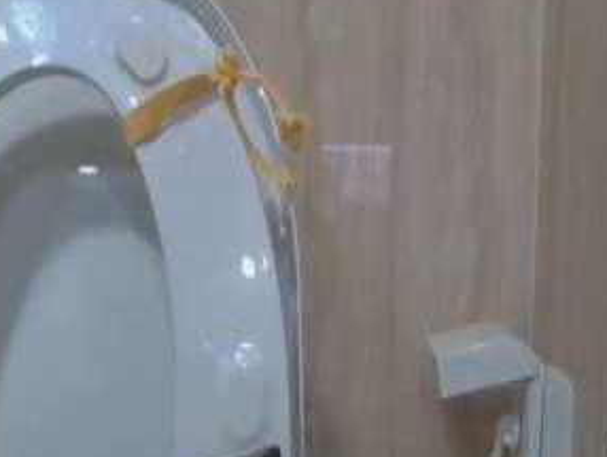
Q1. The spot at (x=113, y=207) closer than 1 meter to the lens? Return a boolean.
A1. True

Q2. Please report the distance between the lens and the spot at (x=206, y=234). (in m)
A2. 0.518 meters.

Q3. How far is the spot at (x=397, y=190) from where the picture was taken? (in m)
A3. 0.860 meters.

